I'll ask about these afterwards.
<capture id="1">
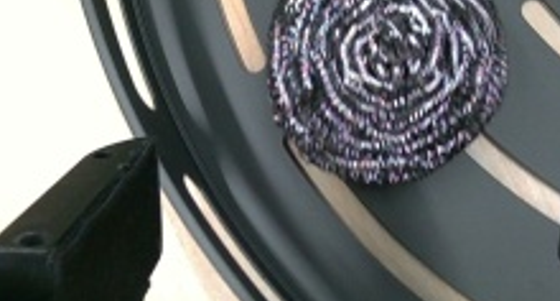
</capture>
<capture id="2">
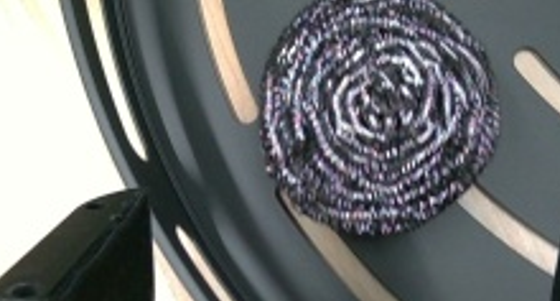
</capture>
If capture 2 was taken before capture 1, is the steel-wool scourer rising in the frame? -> yes
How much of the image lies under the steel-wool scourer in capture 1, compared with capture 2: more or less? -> more
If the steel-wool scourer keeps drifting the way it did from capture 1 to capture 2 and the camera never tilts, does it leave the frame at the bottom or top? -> bottom
